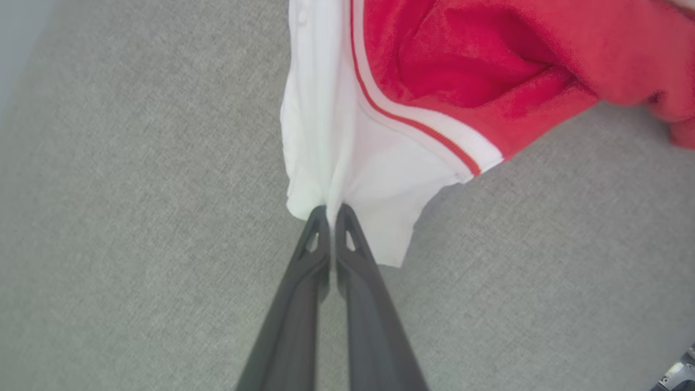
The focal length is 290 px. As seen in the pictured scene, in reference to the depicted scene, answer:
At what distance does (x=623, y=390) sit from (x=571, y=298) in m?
0.080

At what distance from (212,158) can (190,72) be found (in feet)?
0.179

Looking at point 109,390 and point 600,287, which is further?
point 109,390

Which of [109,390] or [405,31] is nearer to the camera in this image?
[405,31]

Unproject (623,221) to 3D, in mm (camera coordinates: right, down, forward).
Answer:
(151, 14, 151)

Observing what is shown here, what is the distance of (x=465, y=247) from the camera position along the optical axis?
0.511 ft

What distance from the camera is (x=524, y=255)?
15.5 centimetres

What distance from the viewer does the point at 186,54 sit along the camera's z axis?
169 millimetres

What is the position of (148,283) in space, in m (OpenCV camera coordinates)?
(-0.128, 0.057, 0.180)

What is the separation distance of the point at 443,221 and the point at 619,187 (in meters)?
0.096

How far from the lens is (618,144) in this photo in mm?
146

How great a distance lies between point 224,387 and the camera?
17.7 cm

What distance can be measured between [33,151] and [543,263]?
349 mm

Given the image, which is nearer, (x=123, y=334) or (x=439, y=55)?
(x=439, y=55)

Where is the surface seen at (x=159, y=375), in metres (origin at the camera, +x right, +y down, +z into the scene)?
(-0.124, 0.119, 0.183)

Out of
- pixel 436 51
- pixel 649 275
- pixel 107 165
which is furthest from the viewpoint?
pixel 107 165

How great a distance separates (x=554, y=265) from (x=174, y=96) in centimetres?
24.1

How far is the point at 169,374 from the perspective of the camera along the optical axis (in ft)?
0.598

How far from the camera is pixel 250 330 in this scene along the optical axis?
0.172m

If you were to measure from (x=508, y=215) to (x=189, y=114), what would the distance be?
0.631ft

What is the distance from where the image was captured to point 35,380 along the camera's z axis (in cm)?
20.5

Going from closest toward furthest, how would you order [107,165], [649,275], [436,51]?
[436,51]
[649,275]
[107,165]

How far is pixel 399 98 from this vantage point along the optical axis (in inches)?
5.37
